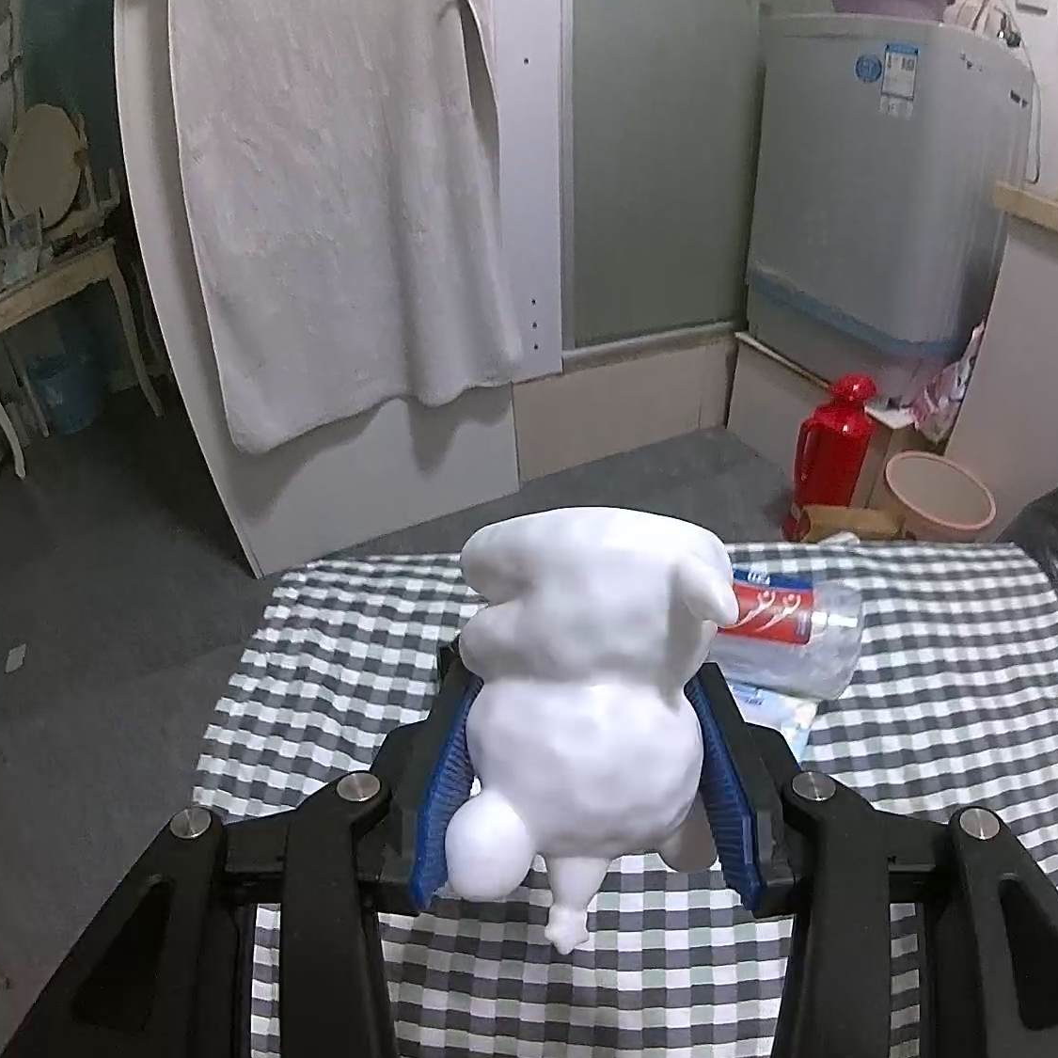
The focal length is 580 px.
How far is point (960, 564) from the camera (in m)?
0.363
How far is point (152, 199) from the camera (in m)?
0.578
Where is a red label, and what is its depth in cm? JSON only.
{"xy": [774, 615], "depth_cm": 27.4}
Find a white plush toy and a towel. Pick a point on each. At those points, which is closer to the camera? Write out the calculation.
White plush toy: pixel (592, 636), depth ≈ 8.4 cm
Towel: pixel (356, 215), depth ≈ 75.9 cm
Compare the depths: 8.4 < 75.9
Closer to the camera: white plush toy
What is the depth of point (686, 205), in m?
1.089
